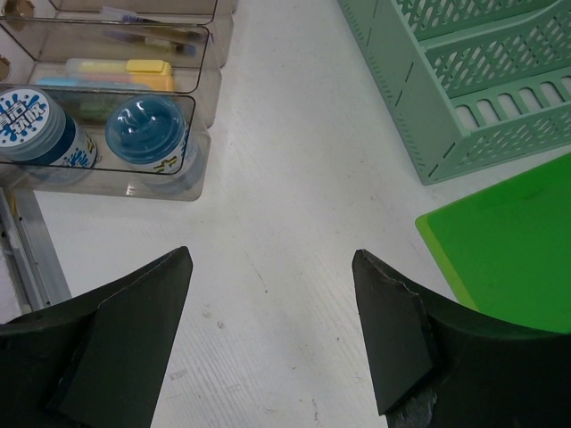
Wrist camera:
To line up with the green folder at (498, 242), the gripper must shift right.
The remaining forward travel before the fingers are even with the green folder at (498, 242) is 0.10 meters.
